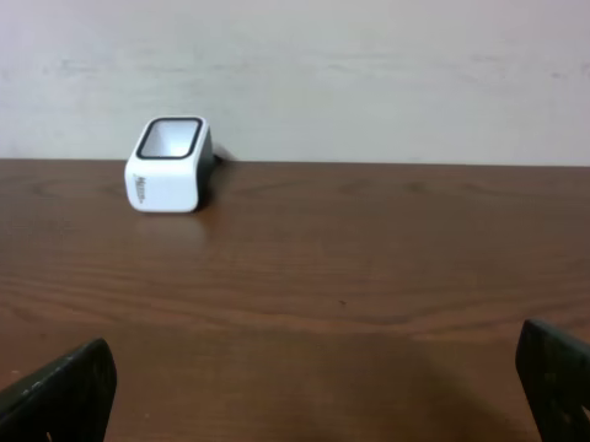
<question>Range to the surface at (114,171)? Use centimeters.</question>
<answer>61.3 centimeters from the camera.</answer>
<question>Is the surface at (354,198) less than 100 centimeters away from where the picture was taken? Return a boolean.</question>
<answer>True</answer>
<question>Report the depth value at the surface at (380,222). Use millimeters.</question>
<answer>Maybe 460 millimeters.</answer>
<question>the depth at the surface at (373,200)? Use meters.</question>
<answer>About 0.508 meters from the camera.</answer>
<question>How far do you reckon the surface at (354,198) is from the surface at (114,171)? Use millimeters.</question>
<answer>The distance is about 368 millimeters.</answer>
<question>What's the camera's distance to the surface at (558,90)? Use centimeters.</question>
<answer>Depth: 51.6 centimeters.</answer>
